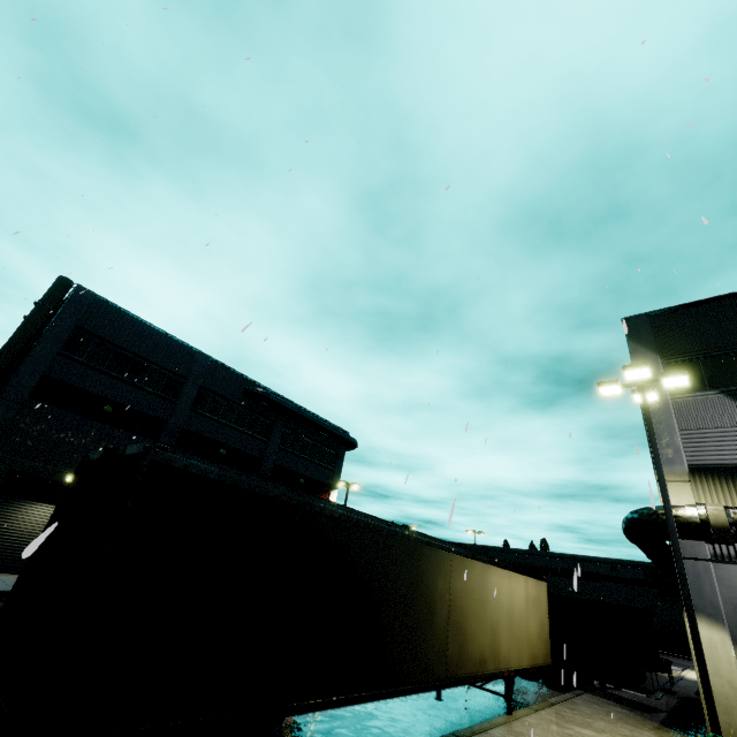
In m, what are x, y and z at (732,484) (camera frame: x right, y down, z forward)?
(12.32, 3.91, 12.45)

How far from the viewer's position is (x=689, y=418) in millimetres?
14031

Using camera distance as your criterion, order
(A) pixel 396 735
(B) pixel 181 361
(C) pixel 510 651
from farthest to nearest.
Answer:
1. (B) pixel 181 361
2. (C) pixel 510 651
3. (A) pixel 396 735

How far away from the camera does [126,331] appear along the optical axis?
78.0ft

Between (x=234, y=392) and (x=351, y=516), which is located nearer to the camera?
(x=351, y=516)

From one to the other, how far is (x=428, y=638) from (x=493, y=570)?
3.77 m

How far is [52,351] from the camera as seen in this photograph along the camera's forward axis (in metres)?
20.5

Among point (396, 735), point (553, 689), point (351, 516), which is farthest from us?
point (553, 689)

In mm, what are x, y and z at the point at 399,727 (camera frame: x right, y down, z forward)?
(733, 8616, 8852)

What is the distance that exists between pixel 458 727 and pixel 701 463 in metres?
11.8

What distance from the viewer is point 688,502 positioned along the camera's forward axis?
41.9ft

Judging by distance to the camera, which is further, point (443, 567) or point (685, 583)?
point (685, 583)

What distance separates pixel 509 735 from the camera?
884 cm

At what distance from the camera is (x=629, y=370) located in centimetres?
1167

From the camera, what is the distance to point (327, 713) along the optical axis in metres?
8.88

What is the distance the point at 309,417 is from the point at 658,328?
987 inches

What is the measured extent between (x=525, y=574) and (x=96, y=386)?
24.3 metres

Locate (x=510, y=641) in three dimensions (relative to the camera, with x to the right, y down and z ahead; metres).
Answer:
(4.14, 7.96, 10.73)

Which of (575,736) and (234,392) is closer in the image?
(575,736)

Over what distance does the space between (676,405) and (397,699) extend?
14412 millimetres

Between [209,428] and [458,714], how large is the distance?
72.9 ft

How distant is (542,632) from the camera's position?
41.9 feet

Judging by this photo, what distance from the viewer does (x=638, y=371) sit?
38.2 ft
